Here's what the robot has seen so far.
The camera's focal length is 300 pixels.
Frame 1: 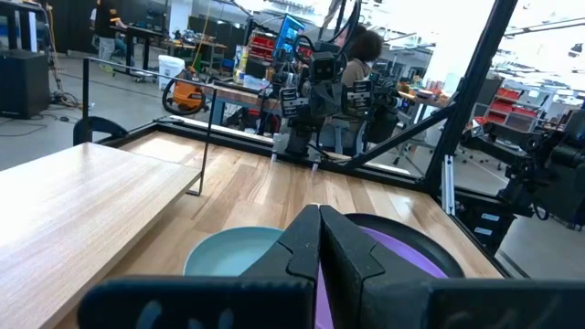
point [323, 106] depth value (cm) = 57
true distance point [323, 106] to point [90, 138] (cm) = 47
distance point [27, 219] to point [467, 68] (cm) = 84
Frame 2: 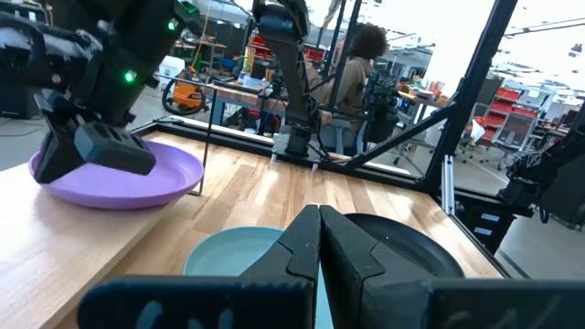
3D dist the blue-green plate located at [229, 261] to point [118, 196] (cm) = 15
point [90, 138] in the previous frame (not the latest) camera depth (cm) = 59
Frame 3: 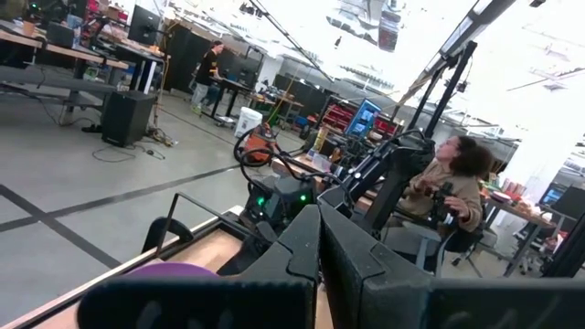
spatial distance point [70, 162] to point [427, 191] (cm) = 282
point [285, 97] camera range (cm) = 515
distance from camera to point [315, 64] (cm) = 508
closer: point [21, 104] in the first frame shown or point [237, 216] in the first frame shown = point [237, 216] in the first frame shown
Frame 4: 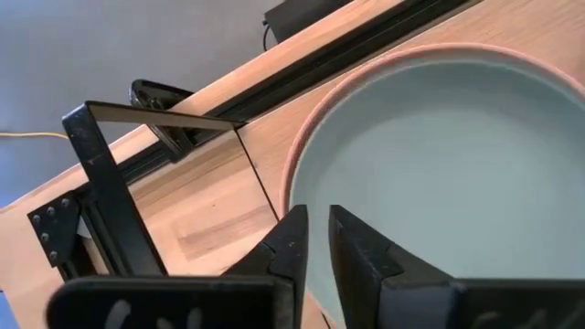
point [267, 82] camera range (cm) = 24
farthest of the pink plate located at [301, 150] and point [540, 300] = pink plate located at [301, 150]
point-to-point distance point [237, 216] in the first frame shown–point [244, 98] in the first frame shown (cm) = 136
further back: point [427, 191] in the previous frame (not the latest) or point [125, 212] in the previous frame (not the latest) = point [125, 212] in the previous frame (not the latest)
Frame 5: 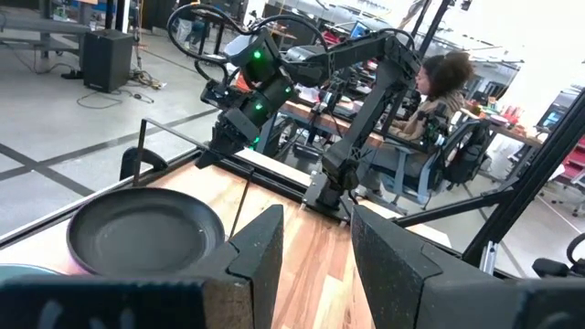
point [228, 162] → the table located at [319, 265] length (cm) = 38
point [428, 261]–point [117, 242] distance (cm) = 45
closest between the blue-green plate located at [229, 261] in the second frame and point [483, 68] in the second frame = blue-green plate located at [229, 261] in the second frame
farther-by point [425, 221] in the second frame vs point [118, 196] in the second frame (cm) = 30
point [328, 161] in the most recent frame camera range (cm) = 70
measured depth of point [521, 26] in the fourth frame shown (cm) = 21
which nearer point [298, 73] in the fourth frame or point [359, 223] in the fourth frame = point [359, 223] in the fourth frame
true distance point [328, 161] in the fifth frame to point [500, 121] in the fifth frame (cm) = 354
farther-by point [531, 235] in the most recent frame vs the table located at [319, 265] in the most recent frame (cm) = 279
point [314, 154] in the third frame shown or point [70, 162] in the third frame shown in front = point [314, 154] in the third frame shown
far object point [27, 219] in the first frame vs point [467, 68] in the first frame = point [467, 68] in the first frame
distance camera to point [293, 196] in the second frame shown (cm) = 58
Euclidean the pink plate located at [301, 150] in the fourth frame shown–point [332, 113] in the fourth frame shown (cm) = 3
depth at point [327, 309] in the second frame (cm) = 33
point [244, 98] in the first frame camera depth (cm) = 173
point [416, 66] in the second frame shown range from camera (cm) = 441
